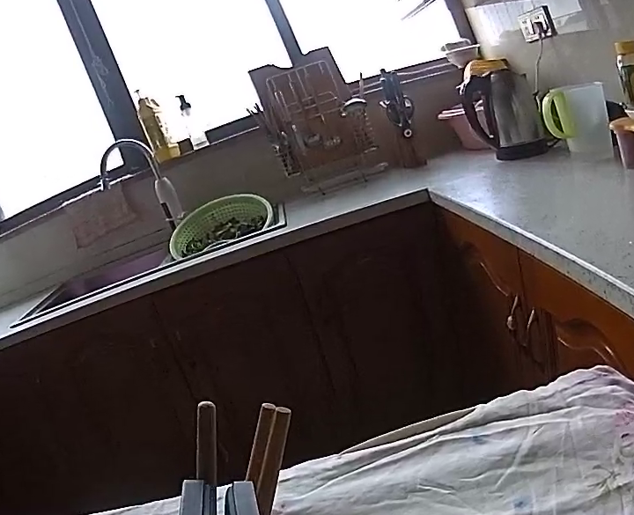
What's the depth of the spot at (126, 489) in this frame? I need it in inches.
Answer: The distance from the camera to the spot at (126, 489) is 54.7 inches.
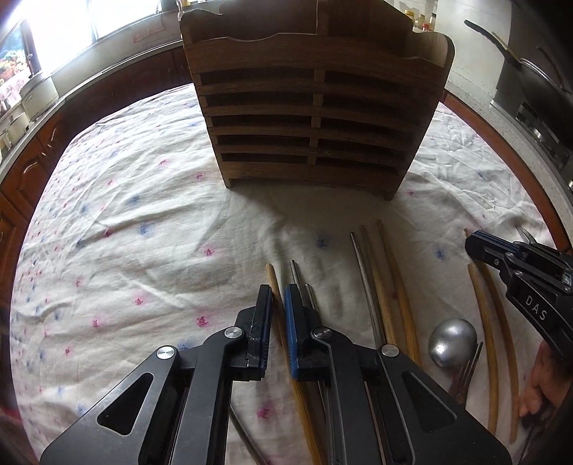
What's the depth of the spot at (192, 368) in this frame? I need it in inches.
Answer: The distance from the camera to the spot at (192, 368) is 2.5 inches.
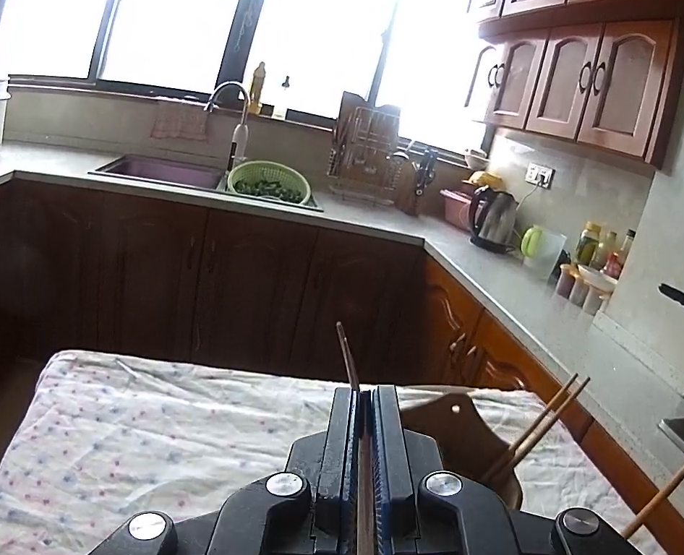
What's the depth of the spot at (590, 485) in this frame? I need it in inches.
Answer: The distance from the camera to the spot at (590, 485) is 20.6 inches.
